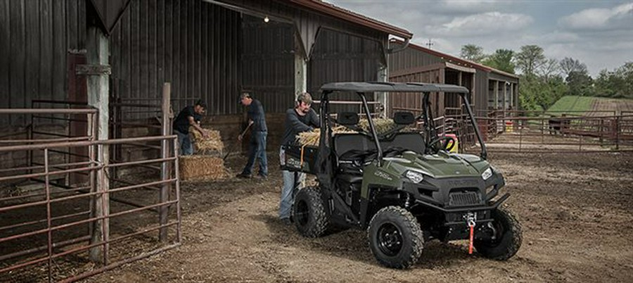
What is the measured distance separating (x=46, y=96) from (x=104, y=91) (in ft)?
15.6

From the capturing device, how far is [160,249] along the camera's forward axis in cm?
702

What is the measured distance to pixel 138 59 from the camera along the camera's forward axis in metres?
14.1

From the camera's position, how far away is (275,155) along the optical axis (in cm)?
1895

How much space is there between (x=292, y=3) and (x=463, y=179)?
728cm

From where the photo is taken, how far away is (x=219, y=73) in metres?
17.8

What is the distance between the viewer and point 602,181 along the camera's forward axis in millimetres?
13859

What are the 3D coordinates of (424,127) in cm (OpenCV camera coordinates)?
(131, -17, 806)

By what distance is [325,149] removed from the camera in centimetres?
738

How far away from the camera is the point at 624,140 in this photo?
22797mm

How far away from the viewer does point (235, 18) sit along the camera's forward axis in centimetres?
1862

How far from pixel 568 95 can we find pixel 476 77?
151 feet

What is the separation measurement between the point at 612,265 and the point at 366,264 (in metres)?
2.53

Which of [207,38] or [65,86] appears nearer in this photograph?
[65,86]

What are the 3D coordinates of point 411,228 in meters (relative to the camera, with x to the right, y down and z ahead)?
(0.88, 0.81, 6.21)

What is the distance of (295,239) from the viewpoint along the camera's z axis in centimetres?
780

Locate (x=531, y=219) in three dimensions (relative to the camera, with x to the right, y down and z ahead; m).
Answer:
(2.98, 1.09, 9.23)

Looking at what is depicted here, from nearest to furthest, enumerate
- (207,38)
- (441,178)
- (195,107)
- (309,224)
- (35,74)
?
(441,178) → (309,224) → (35,74) → (195,107) → (207,38)

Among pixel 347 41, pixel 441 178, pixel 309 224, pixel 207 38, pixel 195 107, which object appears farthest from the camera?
pixel 347 41

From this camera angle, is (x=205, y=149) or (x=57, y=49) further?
(x=205, y=149)

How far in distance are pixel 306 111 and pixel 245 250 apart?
247cm

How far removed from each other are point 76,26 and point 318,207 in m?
6.56

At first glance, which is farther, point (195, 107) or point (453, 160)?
point (195, 107)
